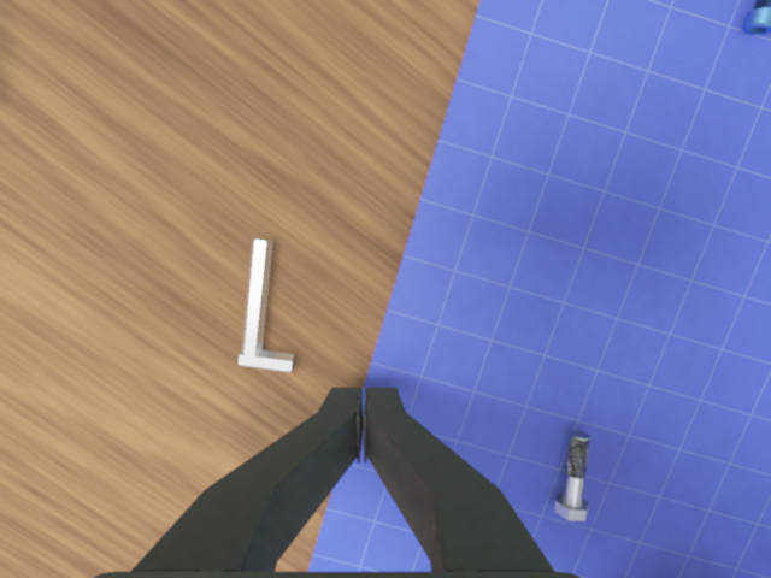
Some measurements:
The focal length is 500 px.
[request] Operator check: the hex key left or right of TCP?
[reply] left
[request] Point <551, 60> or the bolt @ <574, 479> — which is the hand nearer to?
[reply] the bolt @ <574, 479>
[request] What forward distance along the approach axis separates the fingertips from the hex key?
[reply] approx. 1.3 centimeters
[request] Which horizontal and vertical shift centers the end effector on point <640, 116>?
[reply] 8.0 centimeters to the right; 8.3 centimeters up
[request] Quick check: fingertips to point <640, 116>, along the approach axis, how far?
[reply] approx. 2.0 centimeters
